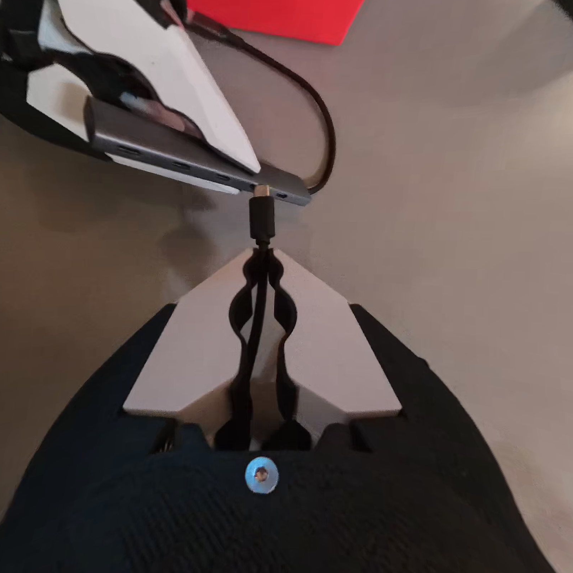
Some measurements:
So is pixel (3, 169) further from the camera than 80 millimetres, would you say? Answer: Yes
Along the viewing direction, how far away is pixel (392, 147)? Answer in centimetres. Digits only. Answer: 21.8
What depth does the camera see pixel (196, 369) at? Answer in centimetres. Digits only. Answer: 7.3
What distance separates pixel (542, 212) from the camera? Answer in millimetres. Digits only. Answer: 237
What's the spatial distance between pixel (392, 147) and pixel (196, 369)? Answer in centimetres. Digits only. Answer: 21.8
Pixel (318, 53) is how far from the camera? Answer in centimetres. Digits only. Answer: 21.5
